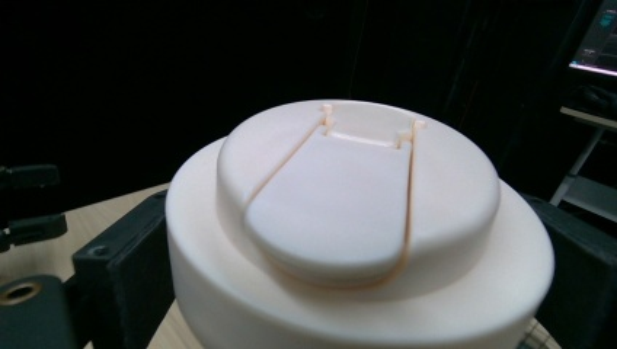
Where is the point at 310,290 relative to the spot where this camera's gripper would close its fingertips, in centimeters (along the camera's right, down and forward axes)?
(-0.8, 1.3, -6.0)

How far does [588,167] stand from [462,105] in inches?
26.58

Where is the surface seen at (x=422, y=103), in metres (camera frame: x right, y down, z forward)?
(0.561, -0.345, 1.545)

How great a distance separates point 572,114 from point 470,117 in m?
0.598

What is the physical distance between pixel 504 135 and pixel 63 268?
1.635 metres

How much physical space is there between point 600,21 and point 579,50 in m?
0.117

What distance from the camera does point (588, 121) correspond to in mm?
1143

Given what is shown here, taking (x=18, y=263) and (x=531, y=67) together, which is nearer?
(x=18, y=263)

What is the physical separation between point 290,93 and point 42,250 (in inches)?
46.73

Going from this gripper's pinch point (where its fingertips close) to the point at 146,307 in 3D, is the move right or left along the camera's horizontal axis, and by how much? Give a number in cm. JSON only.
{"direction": "left", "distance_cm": 4.4}

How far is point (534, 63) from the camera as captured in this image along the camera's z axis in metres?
1.296

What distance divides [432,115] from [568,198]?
853 millimetres

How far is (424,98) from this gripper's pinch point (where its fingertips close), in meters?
1.565

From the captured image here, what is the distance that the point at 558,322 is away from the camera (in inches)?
2.78

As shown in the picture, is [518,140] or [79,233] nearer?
[79,233]

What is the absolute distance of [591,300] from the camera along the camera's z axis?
0.208 feet

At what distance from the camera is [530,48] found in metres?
1.300

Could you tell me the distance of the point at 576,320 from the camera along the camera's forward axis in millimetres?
66

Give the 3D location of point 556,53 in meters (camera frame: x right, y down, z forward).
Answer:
(0.973, -0.476, 1.229)

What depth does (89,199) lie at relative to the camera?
1.078 meters

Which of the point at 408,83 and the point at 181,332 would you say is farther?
the point at 408,83

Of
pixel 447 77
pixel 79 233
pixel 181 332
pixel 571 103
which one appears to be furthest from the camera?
pixel 447 77

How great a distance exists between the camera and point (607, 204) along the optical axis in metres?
1.511

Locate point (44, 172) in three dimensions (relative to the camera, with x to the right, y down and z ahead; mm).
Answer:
(-305, -2, 363)

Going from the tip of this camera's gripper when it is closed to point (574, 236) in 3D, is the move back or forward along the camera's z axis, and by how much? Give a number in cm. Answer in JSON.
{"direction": "back", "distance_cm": 4.4}

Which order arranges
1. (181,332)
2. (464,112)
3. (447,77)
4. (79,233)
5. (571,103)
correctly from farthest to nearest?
(464,112)
(447,77)
(571,103)
(79,233)
(181,332)

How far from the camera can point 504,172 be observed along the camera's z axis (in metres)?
1.493
